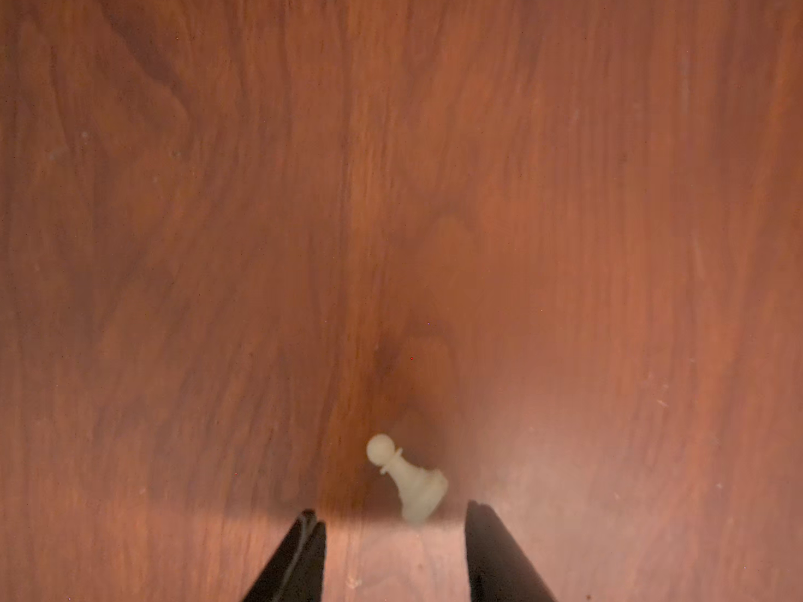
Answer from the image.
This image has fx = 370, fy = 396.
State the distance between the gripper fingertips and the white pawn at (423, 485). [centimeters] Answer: It's 2.4 cm.
